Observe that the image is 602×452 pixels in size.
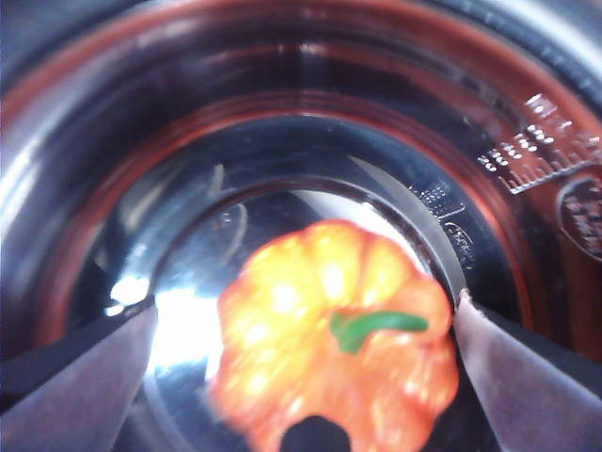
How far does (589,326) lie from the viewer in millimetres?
130

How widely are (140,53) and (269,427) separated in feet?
0.34

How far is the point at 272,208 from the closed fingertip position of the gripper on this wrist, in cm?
5.4

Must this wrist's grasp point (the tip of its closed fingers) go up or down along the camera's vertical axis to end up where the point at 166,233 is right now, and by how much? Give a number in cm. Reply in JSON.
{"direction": "up", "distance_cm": 2.3}

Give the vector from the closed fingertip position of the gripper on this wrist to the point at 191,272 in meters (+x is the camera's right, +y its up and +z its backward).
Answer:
(-0.045, 0.007, -0.031)

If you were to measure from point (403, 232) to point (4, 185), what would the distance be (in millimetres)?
136

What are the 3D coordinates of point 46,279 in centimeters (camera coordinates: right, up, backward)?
(-7.8, -1.6, -12.7)

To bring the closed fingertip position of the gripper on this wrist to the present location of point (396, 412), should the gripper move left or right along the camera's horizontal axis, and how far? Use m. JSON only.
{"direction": "right", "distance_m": 0.022}

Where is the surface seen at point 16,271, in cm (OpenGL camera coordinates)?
(-8.0, -1.3, -11.6)

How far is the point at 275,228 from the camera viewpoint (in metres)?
0.17

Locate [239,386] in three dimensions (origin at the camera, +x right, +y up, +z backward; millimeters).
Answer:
(-18, -42, -110)

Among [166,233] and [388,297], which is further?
[166,233]

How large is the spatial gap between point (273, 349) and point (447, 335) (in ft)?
0.16

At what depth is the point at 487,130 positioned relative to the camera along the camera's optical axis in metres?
0.13

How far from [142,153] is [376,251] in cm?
8.2

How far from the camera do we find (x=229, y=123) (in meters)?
0.15

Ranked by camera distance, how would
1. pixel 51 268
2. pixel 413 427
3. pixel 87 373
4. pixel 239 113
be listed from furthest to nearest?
pixel 239 113
pixel 51 268
pixel 413 427
pixel 87 373

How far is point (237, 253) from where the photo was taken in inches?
6.64

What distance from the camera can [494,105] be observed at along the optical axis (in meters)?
0.13

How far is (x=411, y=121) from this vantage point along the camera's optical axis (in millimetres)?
150

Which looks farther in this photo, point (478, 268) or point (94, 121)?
point (478, 268)

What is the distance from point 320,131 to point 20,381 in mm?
122

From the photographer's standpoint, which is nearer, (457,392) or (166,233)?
(457,392)

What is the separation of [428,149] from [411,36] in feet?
0.15

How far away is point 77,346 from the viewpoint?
8.4cm

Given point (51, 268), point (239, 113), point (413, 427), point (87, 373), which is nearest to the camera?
point (87, 373)

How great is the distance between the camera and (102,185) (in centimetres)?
13.3
